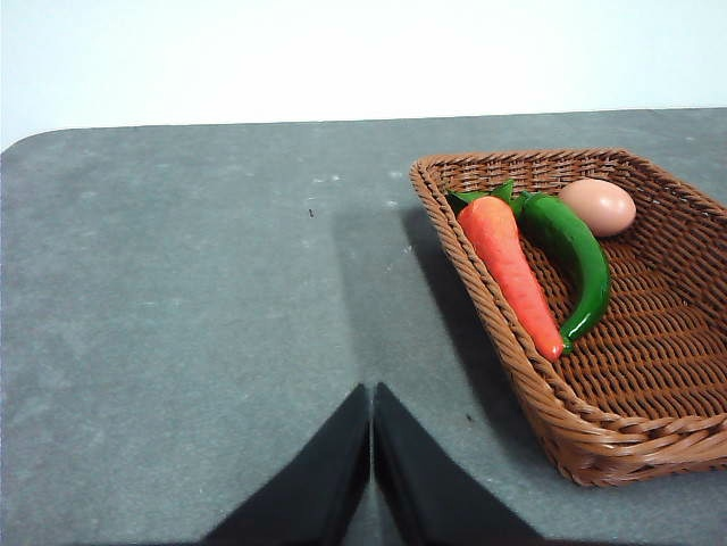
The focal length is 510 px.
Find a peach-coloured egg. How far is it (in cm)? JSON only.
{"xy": [599, 205], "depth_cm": 39.7}
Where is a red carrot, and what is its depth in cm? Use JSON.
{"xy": [510, 266], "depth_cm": 32.5}
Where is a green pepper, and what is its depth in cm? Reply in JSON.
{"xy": [575, 257], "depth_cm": 35.1}
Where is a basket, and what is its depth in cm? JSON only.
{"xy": [501, 341], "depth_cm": 23.5}
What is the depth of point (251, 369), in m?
0.307
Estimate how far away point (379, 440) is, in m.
0.103
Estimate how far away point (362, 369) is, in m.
0.307
